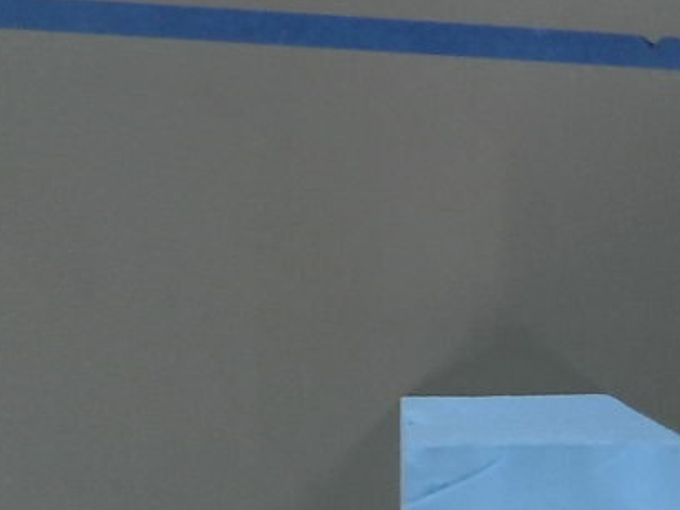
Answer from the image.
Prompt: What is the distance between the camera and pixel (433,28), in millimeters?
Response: 221 millimetres

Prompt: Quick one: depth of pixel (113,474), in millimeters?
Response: 223 millimetres

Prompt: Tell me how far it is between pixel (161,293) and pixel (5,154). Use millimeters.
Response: 60 millimetres

